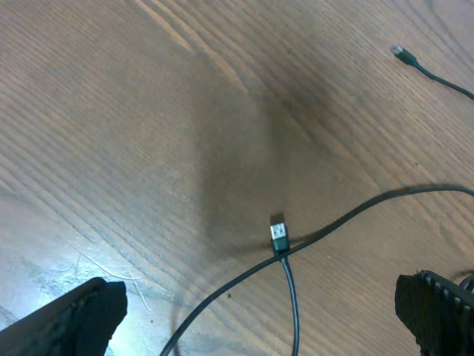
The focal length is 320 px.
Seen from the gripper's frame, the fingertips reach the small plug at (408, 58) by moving 16.3 centimeters to the right, 3.6 centimeters up and 30.4 centimeters forward.
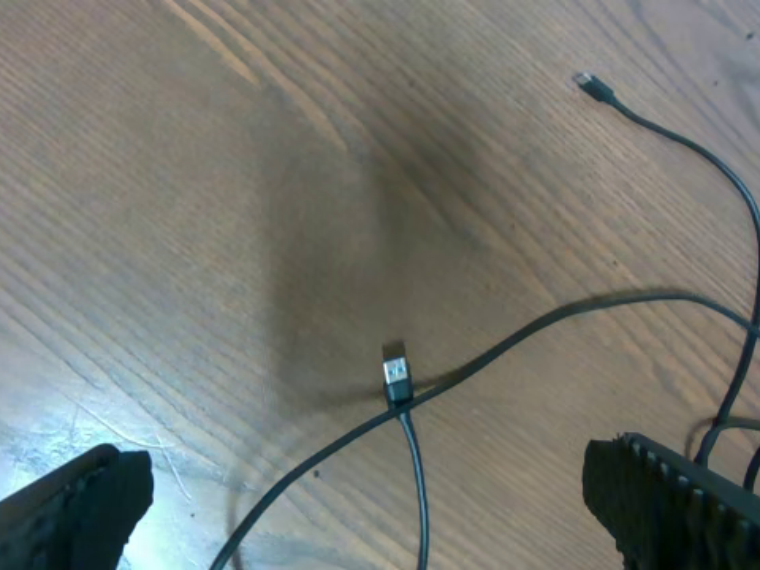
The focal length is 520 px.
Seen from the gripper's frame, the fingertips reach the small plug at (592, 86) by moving 15.6 centimeters to the right, 4.0 centimeters up and 30.6 centimeters forward.
